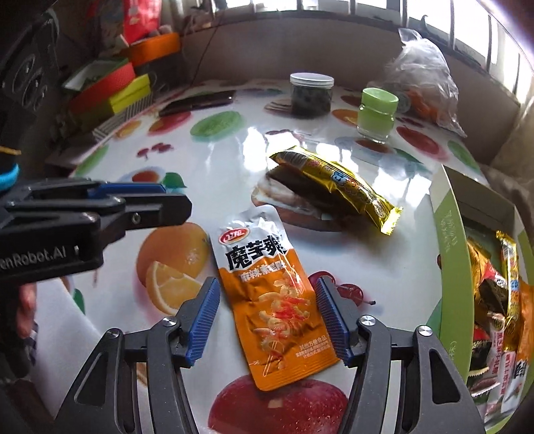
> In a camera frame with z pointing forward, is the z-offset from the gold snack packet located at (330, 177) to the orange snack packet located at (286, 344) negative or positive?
Negative
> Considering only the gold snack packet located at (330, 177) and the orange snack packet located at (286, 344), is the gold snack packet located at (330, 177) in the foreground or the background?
The background
